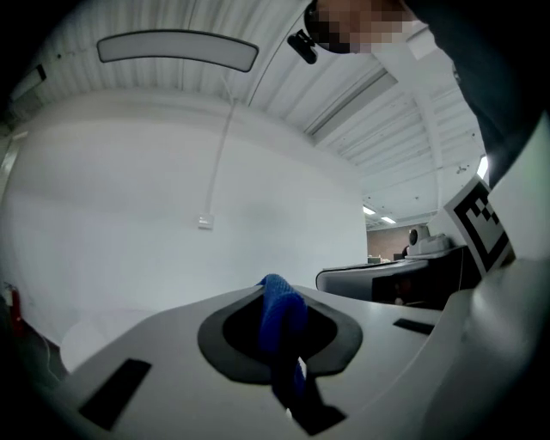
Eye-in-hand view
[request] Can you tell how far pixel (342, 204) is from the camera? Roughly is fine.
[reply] 58 inches
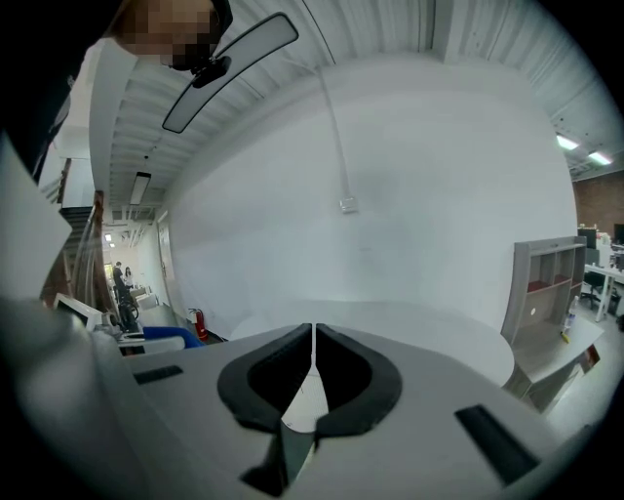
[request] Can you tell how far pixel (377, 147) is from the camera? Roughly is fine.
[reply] 28 inches
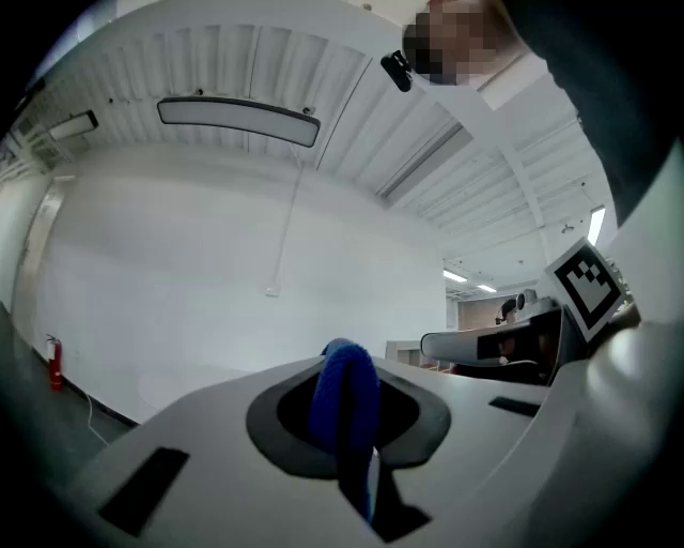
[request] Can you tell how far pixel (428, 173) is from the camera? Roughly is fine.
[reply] 47 inches
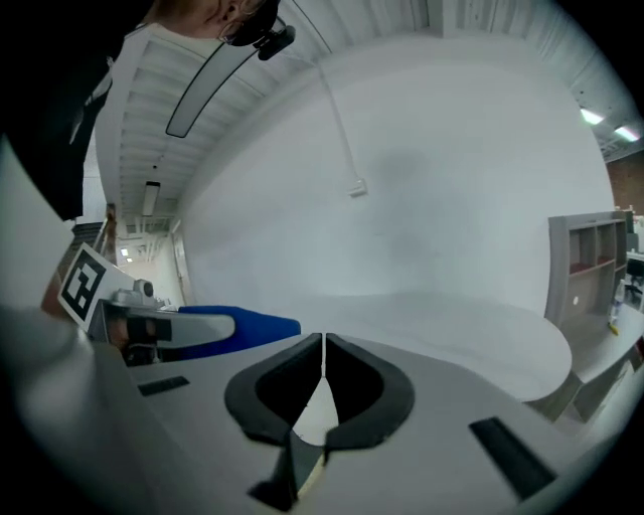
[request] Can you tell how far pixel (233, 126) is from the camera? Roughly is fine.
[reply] 47 inches
